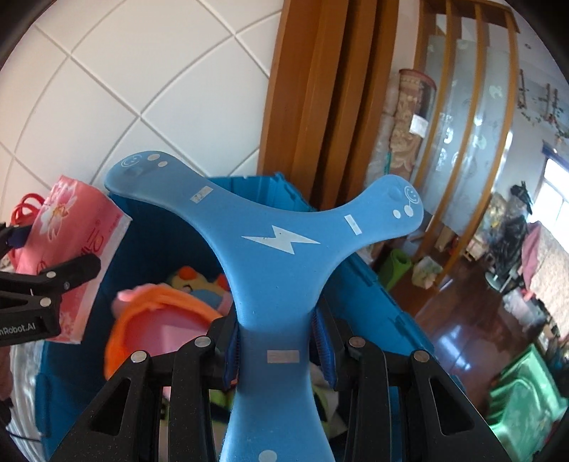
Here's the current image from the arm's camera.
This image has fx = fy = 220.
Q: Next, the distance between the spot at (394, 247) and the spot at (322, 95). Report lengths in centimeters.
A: 102 cm
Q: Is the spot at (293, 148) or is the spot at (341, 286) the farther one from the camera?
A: the spot at (293, 148)
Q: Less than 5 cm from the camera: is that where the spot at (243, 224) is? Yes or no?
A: no
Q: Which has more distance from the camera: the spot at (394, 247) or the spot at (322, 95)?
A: the spot at (394, 247)
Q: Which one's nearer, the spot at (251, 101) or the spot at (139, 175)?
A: the spot at (139, 175)
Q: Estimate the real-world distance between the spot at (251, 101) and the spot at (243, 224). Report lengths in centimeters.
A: 75 cm
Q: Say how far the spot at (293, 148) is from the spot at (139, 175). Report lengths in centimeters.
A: 69 cm
